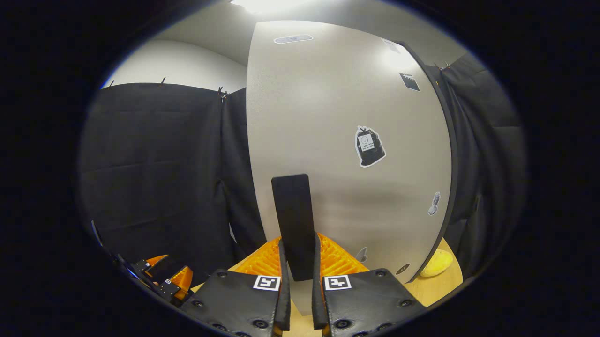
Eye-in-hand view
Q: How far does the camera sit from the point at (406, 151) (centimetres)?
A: 14.3 centimetres
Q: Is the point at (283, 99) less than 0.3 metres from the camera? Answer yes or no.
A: yes
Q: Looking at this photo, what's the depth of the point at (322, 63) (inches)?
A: 5.5 inches
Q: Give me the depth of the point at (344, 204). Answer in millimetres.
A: 151 millimetres
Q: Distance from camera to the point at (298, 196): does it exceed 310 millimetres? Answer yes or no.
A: no
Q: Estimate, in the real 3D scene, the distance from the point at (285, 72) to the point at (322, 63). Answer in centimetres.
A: 5.0 centimetres
